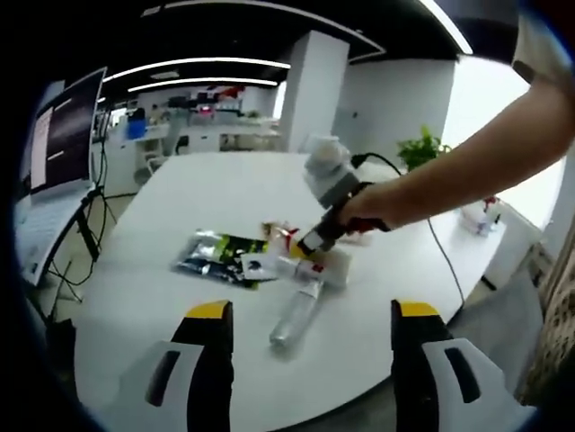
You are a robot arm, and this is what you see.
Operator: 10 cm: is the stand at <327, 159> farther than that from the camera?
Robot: Yes.
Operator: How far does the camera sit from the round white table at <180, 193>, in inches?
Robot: Roughly 19.2 in from the viewpoint.
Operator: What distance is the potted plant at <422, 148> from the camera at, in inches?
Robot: About 34.8 in from the camera.
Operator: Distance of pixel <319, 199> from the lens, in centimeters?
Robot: I'd estimate 25.5 cm.
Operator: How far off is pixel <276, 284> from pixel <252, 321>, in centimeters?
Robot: I get 7.6 cm.
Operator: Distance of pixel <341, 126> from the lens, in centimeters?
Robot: 330.5 cm, roughly.
